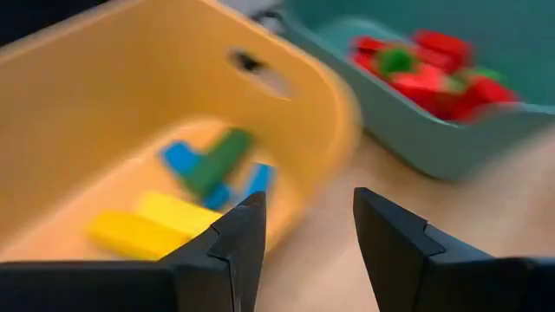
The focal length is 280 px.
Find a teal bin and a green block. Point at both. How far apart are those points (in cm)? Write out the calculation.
Teal bin: at (507, 26), depth ≈ 27.9 cm
Green block: at (214, 165), depth ≈ 23.5 cm
Difference in the image plane ≈ 31.6 cm
Depth difference = 27.9 - 23.5 = 4.4 cm
Distance = √(difference in the image plane² + depth difference²) = √(31.6² + 4.4²) = 31.9 cm
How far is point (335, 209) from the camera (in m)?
0.241
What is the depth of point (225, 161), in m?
0.239
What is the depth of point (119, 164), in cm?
25.0
